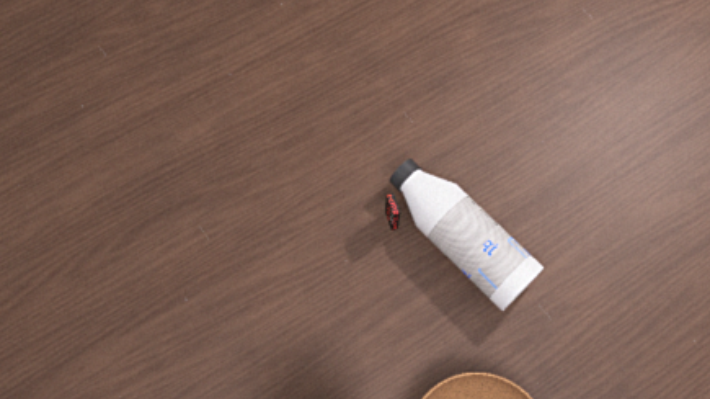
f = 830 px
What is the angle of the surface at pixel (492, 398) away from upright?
About 42 degrees
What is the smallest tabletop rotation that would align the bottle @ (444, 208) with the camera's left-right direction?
About 47 degrees
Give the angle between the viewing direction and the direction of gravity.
About 19 degrees
